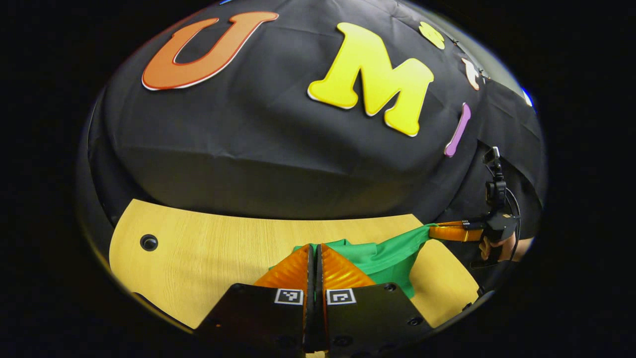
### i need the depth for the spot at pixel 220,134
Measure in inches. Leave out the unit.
9.5

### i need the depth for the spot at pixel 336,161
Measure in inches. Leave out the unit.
13.8

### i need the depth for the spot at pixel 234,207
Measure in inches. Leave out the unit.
13.2

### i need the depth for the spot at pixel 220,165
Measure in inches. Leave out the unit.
10.7

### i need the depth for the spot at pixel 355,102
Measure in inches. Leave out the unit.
11.4

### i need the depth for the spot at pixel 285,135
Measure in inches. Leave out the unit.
11.3

